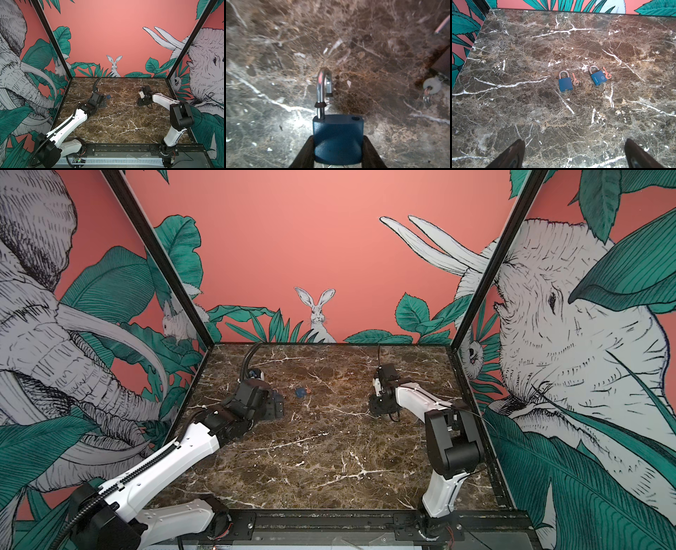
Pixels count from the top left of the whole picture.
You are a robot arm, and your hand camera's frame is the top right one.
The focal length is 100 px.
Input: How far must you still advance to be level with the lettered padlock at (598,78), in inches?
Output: Approximately 8.7 inches.
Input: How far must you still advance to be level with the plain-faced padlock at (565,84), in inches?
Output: Approximately 8.2 inches.
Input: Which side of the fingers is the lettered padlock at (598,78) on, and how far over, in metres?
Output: Right by 0.078 metres.
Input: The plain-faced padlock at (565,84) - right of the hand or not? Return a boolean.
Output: False
